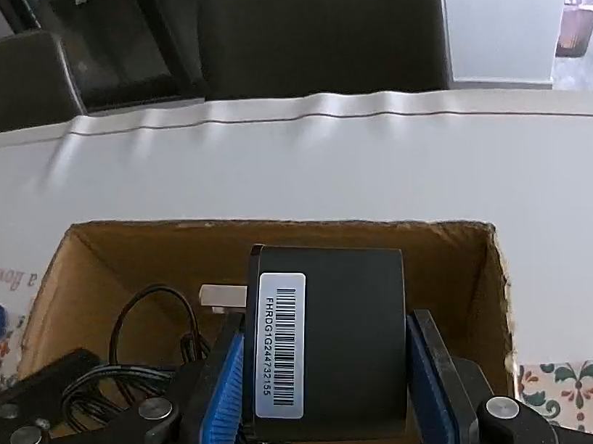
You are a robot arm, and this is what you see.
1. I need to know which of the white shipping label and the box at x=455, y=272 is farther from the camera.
the box
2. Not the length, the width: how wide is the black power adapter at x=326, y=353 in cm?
3.9 cm
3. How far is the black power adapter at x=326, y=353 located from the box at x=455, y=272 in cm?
12.7 cm
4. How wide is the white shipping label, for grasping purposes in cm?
1.2 cm
